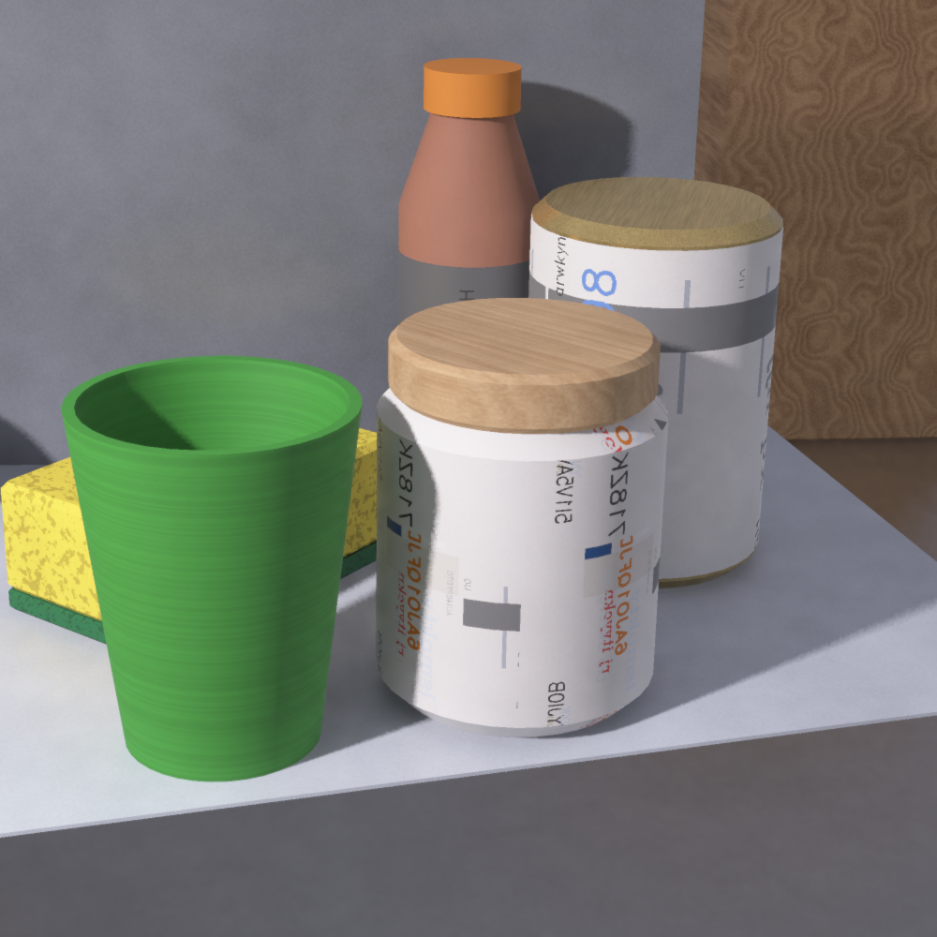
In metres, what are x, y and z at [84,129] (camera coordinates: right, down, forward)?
(-0.124, -0.109, 0.621)

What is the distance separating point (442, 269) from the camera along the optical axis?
59.2cm

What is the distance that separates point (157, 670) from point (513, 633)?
8.7 centimetres

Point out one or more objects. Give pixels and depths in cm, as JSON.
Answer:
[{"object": "jar", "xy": [519, 513], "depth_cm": 46.2}]

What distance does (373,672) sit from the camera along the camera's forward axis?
52.3 cm

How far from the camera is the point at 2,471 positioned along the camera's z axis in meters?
0.655

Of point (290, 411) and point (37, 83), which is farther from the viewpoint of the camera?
point (37, 83)

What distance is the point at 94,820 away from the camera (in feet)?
1.478

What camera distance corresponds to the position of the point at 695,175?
3012mm

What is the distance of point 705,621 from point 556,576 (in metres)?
0.100

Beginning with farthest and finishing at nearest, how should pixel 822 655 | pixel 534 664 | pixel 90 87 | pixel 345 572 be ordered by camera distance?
pixel 90 87 → pixel 345 572 → pixel 822 655 → pixel 534 664

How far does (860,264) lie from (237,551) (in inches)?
101.53

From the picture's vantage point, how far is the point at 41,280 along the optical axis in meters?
0.638

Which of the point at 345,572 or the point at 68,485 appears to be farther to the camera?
the point at 345,572

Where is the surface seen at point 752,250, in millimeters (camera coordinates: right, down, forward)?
(80, -62, 544)

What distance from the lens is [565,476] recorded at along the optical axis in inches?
18.10

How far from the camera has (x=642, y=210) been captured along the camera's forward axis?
0.557m
